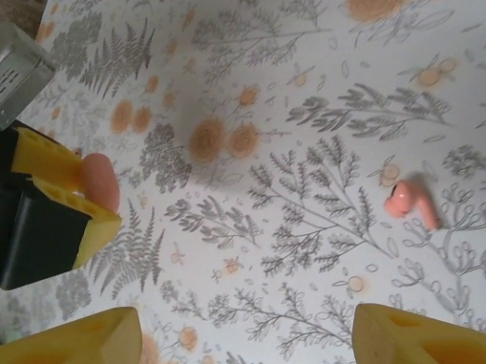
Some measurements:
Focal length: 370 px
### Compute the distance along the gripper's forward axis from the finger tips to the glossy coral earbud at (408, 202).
Approximately 10.7 cm.

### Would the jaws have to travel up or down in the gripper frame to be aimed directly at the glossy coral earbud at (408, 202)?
It's down in the gripper's frame.

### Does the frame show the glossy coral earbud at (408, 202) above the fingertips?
Yes.

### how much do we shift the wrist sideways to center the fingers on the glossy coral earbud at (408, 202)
That's 8.9 cm to the right.

